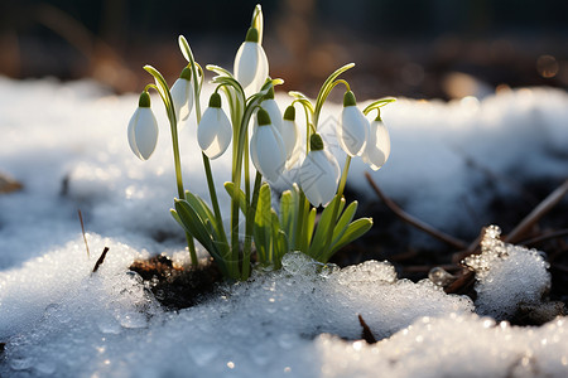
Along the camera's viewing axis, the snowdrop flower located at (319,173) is 28.9 cm out.
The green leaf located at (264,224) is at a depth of 32.8 cm.
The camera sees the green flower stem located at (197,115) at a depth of 31.6 cm.
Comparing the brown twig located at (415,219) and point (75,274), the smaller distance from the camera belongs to point (75,274).
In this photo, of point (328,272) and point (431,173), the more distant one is point (431,173).
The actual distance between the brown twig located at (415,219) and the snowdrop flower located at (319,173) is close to 11.3 cm.
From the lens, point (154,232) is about 37.7 cm away.
